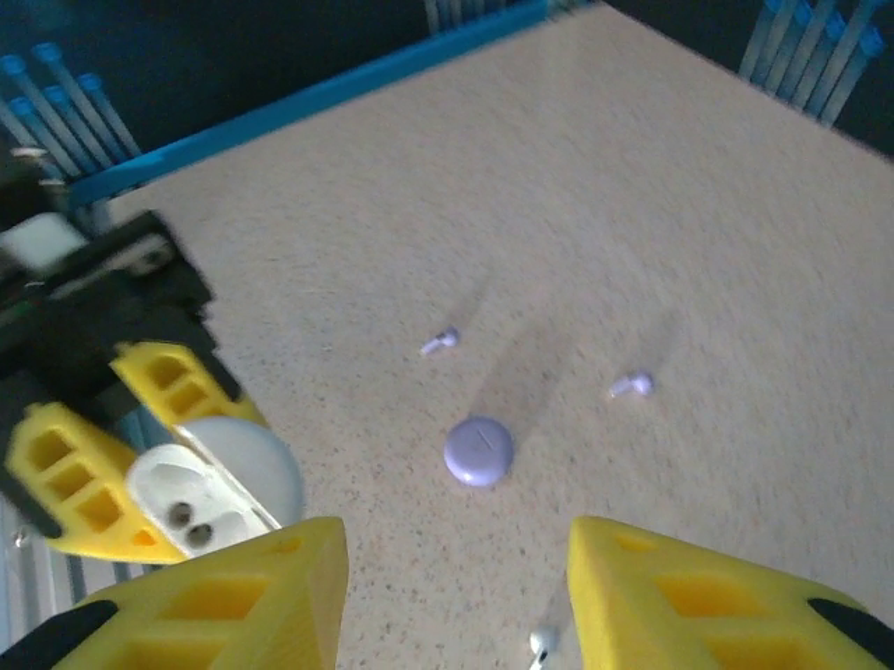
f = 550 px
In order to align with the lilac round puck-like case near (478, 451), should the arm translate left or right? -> right
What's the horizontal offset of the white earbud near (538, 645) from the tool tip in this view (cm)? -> right 5.2 cm
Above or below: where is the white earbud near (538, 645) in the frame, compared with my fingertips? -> below
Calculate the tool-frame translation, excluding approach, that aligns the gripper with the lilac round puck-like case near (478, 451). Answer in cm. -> right 1.8 cm and down 16.6 cm
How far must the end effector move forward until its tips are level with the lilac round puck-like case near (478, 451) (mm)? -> 240 mm
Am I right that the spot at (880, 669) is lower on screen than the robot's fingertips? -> yes
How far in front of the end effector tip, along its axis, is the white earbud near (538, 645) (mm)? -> 144 mm
